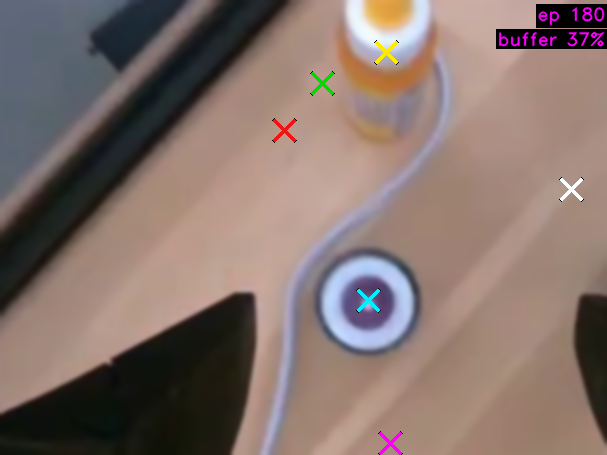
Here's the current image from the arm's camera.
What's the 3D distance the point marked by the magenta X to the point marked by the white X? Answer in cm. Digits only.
14.1

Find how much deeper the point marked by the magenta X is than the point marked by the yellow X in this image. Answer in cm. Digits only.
7.6

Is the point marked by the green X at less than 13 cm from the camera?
Nope.

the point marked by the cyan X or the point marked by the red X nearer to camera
point marked by the cyan X

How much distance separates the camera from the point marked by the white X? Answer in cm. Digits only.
26.2

